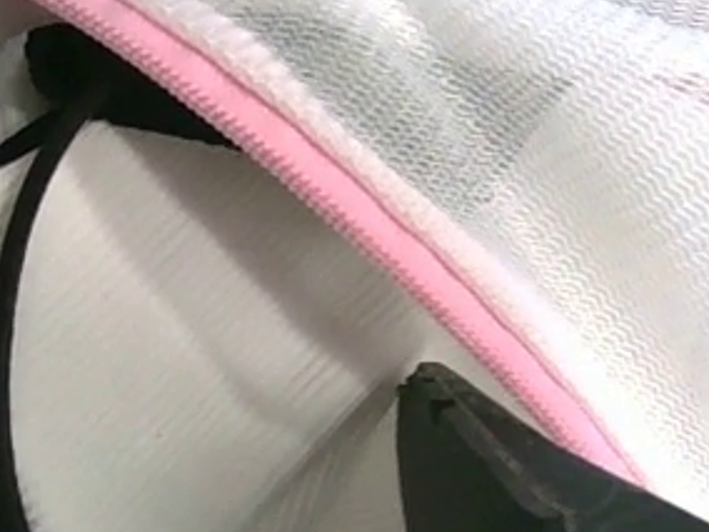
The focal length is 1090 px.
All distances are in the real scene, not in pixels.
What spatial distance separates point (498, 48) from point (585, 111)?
0.039ft

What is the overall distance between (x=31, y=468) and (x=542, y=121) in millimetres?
70

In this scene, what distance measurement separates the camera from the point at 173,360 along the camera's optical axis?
0.418ft

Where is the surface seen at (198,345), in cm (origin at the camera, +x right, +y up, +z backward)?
(-1.9, -1.0, -12.8)

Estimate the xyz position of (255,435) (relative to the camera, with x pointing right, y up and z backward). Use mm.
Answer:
(-12, -21, -132)

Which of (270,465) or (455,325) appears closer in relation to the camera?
(455,325)

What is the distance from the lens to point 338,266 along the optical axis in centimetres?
12.9

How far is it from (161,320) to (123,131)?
0.074ft

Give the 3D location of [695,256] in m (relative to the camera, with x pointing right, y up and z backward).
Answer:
(0.038, 0.001, -0.127)

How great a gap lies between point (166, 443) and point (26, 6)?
5.5 centimetres

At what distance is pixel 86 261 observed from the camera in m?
0.122

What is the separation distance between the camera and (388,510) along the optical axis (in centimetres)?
14.0

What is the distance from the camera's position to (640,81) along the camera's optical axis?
124 millimetres

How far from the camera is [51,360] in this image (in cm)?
12.2

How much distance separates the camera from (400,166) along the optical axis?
0.376 feet

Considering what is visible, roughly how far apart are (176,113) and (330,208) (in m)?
0.025

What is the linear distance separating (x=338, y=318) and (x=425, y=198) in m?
0.023

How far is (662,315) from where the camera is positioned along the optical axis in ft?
0.418

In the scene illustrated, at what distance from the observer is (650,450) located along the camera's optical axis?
12.6 centimetres
